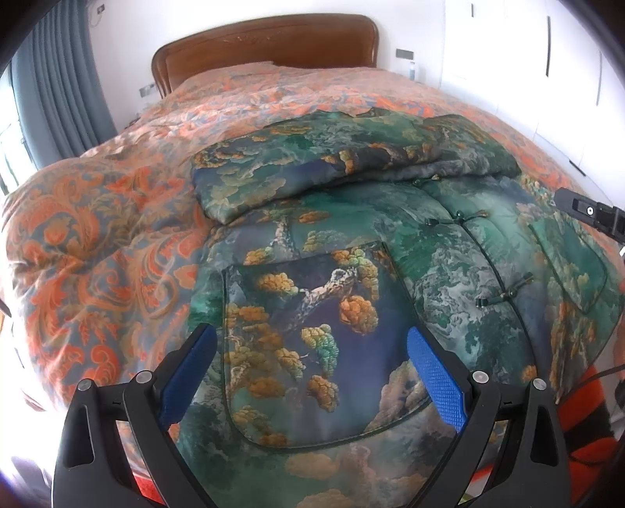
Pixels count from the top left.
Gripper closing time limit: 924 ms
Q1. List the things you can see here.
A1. A green patterned garment, a bed with a paisley cover, a wooden headboard, a blue-grey curtain, white cabinets and a two-fingered gripper.

Q2. Judging from the image, how far is the patch pocket at (312, 351) from the surface at (366, 86) (inches)?
A2. around 43.8 inches

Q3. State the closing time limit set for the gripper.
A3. The limit is 924 ms.

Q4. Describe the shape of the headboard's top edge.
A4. It curves upward in a gentle arch.

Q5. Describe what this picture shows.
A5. A gripper with blue pads reaches toward a green patterned jacket lying on a bed with an orange and grey paisley cover in a bright bedroom.

Q6. What's the distance from my viewpoint to the surface at (366, 86) (inches)?
A6. around 33.5 inches

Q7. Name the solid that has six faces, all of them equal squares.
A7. A cube

Q8. What is the depth value of the patch pocket at (312, 351) (inches)?
A8. around 5.7 inches

